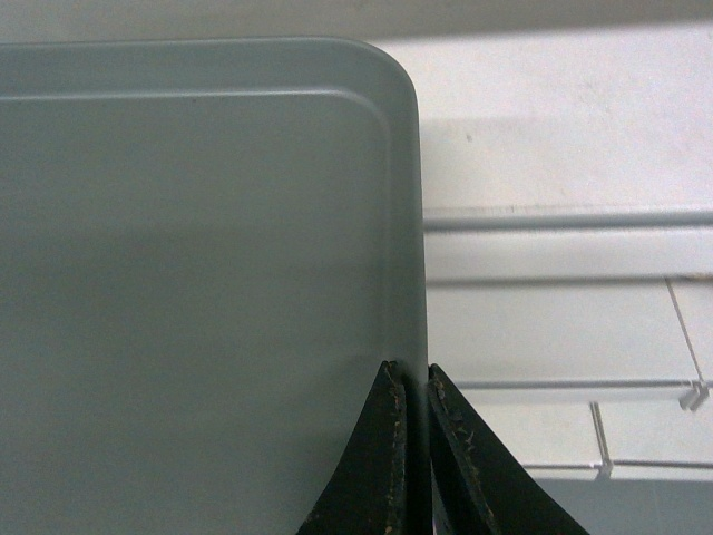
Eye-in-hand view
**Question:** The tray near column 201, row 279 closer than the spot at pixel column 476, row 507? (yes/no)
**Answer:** no

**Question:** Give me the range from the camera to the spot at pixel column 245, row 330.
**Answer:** It's 11.6 centimeters away.

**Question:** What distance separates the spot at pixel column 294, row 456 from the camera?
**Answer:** Maybe 9.7 centimeters.

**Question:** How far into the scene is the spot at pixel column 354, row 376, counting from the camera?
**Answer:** Roughly 11.0 centimeters from the viewpoint.

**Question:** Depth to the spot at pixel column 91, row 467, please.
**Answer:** Roughly 10.0 centimeters.

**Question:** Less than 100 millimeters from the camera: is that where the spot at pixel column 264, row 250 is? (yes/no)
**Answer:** no

